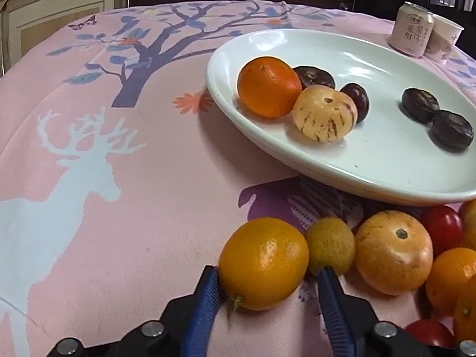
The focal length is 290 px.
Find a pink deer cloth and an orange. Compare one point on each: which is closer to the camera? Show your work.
Pink deer cloth: at (59, 232), depth ~ 13.2 cm
Orange: at (264, 263), depth ~ 10.8 cm
Depths: 10.8 < 13.2
Closer: orange
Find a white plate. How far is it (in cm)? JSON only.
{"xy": [415, 175], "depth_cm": 18.7}
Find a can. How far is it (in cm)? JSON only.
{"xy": [412, 28], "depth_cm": 37.3}
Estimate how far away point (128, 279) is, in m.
0.125
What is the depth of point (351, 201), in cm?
17.5
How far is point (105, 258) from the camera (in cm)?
13.0
